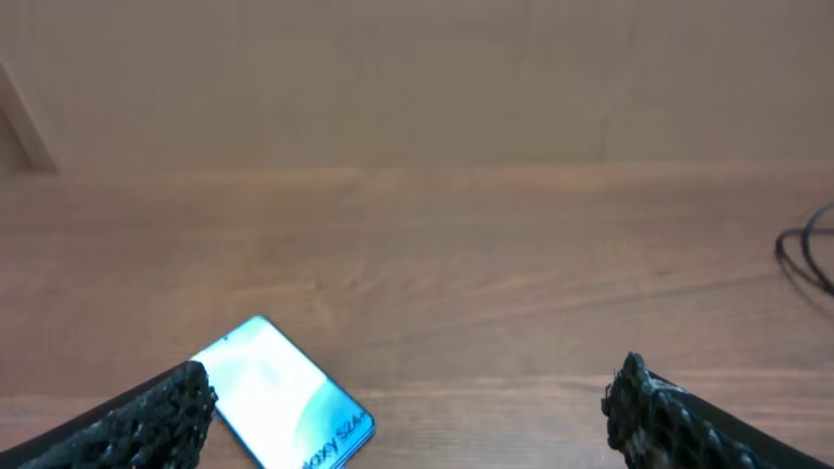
[request] How big is the sideways gap from the hand to the phone located at (x=302, y=425), and which way (inches)?
[reply] left: 3.2
[request] Tell me whether the jaws would still fall short of the phone located at (x=302, y=425) once pushed 2.4 inches along their axis. (yes/no)
[reply] yes
[request] Wrist camera view: which way, up or down, to aim the gripper at the phone located at (x=302, y=425)?
[reply] down
